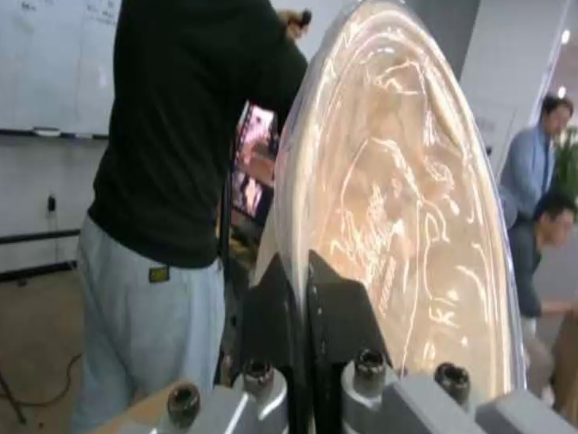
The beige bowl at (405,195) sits 0.206 meters from the camera.
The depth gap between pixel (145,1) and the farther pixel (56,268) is 1.606 meters.
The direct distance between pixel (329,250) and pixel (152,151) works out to 0.736 meters.
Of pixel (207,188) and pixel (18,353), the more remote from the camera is pixel (18,353).
